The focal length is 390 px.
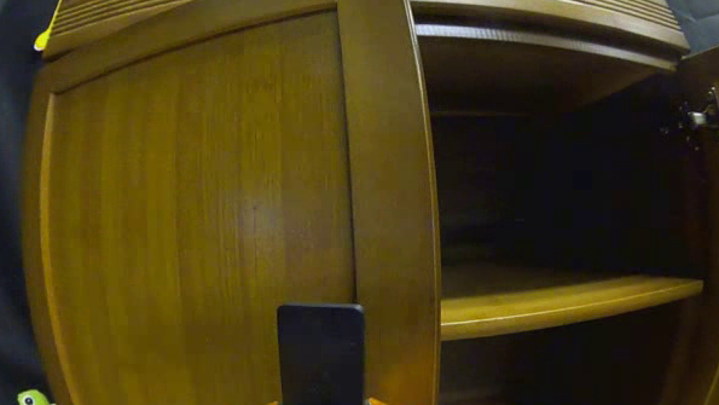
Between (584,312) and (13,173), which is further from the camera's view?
(13,173)

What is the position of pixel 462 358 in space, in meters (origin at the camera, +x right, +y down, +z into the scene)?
(0.178, 0.292, 0.584)

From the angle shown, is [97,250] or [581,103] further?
[581,103]

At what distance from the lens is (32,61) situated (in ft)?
2.043

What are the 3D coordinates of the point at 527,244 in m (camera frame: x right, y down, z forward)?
(0.287, 0.077, 0.612)

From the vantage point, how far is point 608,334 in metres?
0.371

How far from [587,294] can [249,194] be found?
272 mm

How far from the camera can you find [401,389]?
0.163 meters

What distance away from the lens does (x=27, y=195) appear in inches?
8.16

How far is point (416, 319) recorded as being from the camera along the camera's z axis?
16.7 centimetres

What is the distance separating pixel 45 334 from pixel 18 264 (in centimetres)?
64.7

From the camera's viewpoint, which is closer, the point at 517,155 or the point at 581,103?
the point at 581,103

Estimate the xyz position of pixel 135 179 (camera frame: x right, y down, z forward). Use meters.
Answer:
(-0.128, -0.017, 0.196)

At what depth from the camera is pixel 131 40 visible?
198 millimetres

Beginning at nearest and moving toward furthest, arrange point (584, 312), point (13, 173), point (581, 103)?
1. point (584, 312)
2. point (581, 103)
3. point (13, 173)

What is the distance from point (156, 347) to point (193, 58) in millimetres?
193

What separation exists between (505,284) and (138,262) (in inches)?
12.51

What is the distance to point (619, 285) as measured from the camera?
0.280 m

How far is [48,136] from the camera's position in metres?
0.213

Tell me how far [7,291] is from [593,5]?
3.653 ft

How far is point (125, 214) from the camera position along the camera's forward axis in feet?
0.642

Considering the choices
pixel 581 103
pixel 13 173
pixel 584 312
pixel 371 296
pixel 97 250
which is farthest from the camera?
pixel 13 173
